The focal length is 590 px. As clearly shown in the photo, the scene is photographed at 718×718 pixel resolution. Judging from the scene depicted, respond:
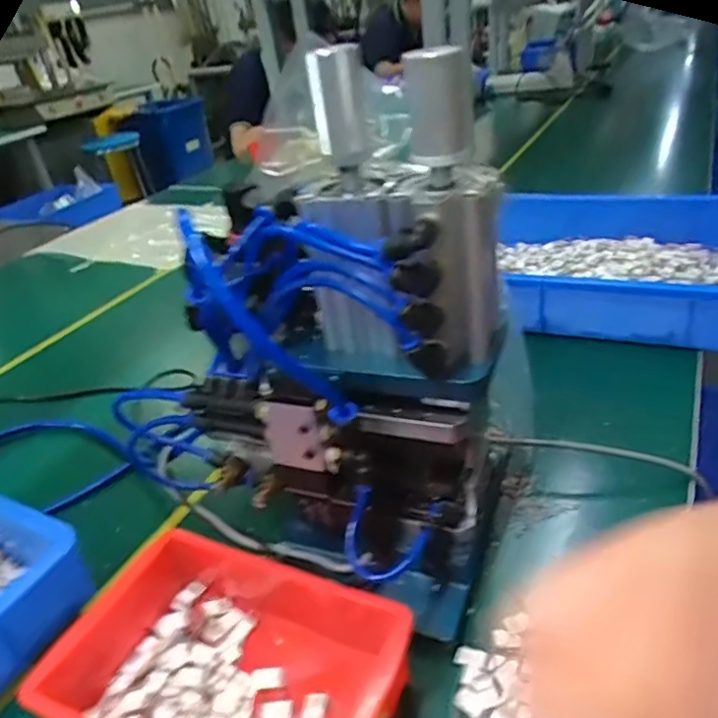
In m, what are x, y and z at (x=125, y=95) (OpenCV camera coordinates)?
(-0.895, -1.008, 2.262)

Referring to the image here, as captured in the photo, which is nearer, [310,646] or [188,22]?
[310,646]

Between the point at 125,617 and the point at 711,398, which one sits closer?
the point at 125,617

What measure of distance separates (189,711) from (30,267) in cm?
89.1

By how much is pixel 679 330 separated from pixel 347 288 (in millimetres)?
435

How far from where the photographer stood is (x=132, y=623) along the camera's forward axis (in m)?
0.402

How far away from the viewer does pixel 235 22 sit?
8.193ft

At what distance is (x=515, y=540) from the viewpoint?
0.454 m

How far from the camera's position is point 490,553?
449mm

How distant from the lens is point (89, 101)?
2107mm

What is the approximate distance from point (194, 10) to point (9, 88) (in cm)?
80.0

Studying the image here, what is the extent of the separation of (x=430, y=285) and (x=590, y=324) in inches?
15.71

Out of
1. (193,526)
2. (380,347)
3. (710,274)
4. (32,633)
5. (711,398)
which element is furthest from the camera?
(711,398)

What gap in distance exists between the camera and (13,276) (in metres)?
1.019

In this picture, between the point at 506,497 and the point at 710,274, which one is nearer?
the point at 506,497

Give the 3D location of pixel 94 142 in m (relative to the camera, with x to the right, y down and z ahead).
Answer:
(-1.018, -0.836, 2.275)

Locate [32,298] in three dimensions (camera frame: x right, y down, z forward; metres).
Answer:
(-0.578, -0.107, 1.046)

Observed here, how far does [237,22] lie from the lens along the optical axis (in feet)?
8.153

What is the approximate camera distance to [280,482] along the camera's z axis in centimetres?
42.5

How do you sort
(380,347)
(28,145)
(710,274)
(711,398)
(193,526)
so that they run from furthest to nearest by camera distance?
(28,145)
(711,398)
(710,274)
(193,526)
(380,347)

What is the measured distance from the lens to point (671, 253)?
713 mm

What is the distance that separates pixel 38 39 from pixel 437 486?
2254mm

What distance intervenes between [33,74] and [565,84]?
1.808 m
